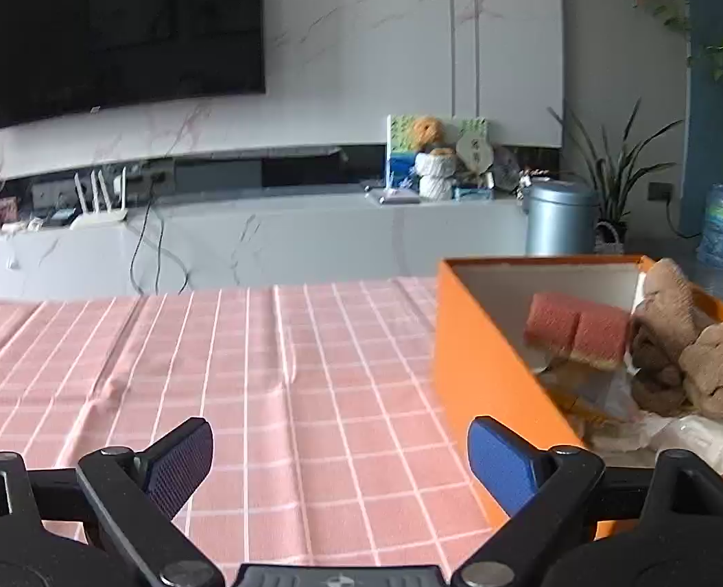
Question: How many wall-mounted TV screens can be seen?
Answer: There is one TV screen.

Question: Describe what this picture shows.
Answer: A gripper with two blue-padded fingers is held over a pink checked cloth beside an open orange box of soft items, with a TV, a router and a potted plant in the background.

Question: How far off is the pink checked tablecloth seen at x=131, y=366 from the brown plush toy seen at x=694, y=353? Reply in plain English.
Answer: roughly 0.498 metres

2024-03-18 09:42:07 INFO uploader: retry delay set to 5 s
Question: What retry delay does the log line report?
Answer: 5 s

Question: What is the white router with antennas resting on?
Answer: It is on the long, pale marble-patterned cabinet below the TV.

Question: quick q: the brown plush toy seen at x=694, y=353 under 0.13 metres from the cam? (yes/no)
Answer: No.

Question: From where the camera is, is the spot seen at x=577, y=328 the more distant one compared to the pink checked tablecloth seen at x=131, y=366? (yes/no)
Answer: No.

